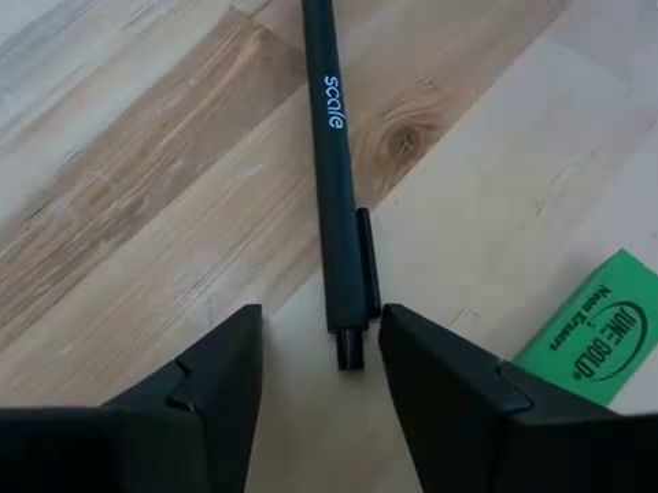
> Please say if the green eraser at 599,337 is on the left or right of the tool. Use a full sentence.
Relative to my fingers, the green eraser at 599,337 is on my right.
